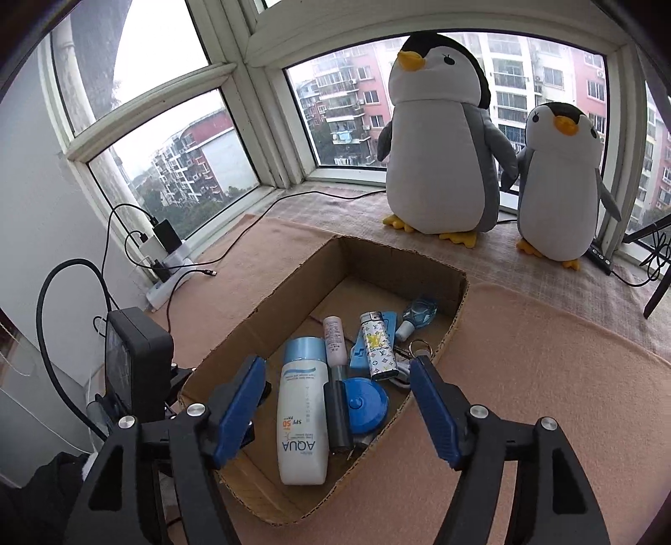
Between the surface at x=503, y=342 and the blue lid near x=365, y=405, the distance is 16 cm.
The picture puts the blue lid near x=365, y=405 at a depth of 18 cm.
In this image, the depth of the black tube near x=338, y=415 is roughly 18 cm.
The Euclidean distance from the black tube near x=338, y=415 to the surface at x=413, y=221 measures 29 cm.
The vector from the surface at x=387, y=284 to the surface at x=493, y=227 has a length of 19 cm.
